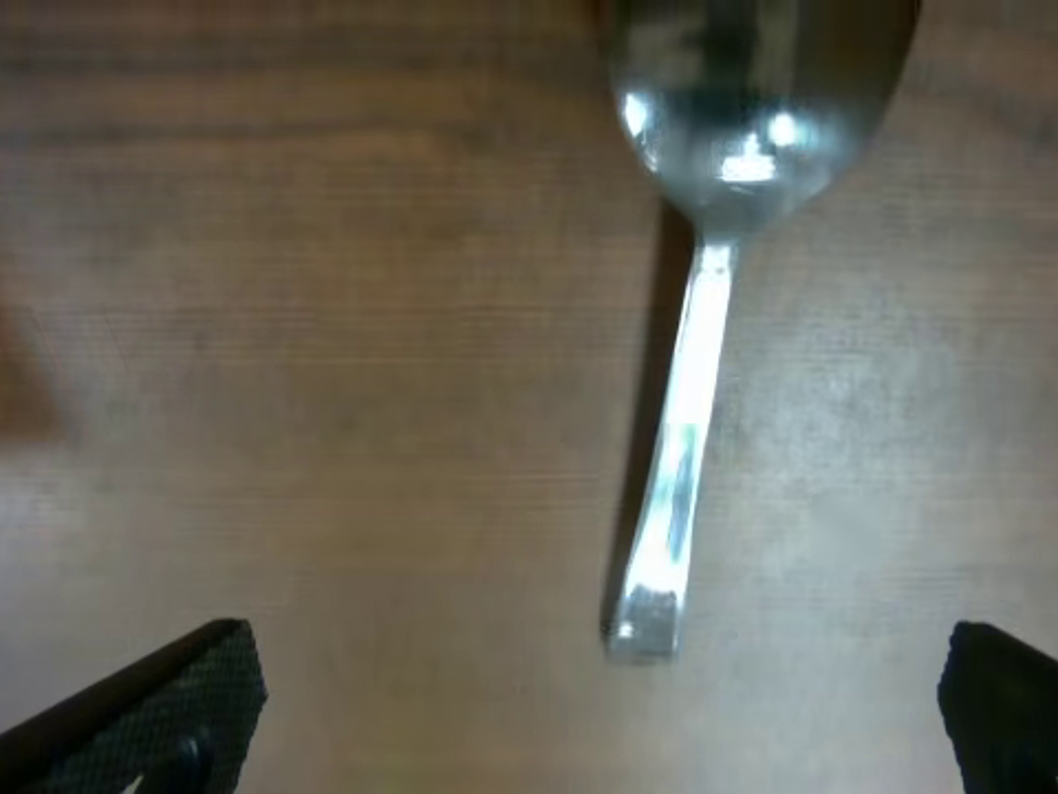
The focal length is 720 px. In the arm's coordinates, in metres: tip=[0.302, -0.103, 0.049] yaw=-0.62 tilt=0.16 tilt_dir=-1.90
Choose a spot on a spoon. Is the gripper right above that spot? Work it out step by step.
Spoon: at (754, 78)
Spot straight below the gripper: (581, 408)
Gap right in the image ≈ 0.024 m
Gap up in the image ≈ 0.064 m
Image right, in the arm's axes = (cos(yaw), sin(yaw)) = (cos(-0.62), sin(-0.62)) = (0.814, -0.581)
Image up, in the arm's axes = (-sin(yaw), cos(yaw)) = (0.581, 0.814)
Move = gap right × image right + gap up × image up = 0.024 × (0.814, -0.581) + 0.064 × (0.581, 0.814) = (0.057, 0.038) m
Target = tip + move = (0.302, -0.103) + (0.057, 0.038) = (0.359, -0.065) m
Distance to move = √(0.057² + 0.038²) = 0.069 m
Lined up (within 0.02 m)? 0.069 ≥ 0.02, so no
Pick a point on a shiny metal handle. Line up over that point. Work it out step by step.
Shiny metal handle: at (646, 620)
Spot straight below the gripper: (581, 408)
Gap right in the image ≈ 0.016 m
Gap up in the image ≈ -0.065 m
Image right, in the arm's axes = (cos(yaw), sin(yaw)) = (cos(-0.62), sin(-0.62)) = (0.814, -0.581)
Image up, in the arm's axes = (-sin(yaw), cos(yaw)) = (0.581, 0.814)
Move = gap right × image right + gap up × image up = 0.016 × (0.814, -0.581) + (-0.065) × (0.581, 0.814) = (-0.025, -0.062) m
Target = tip + move = (0.302, -0.103) + (-0.025, -0.062) = (0.277, -0.165) m
Distance to move = √((-0.025)² + (-0.062)²) = 0.067 m
Lined up before the move (within 0.02 m)? 0.067 ≥ 0.02, so no
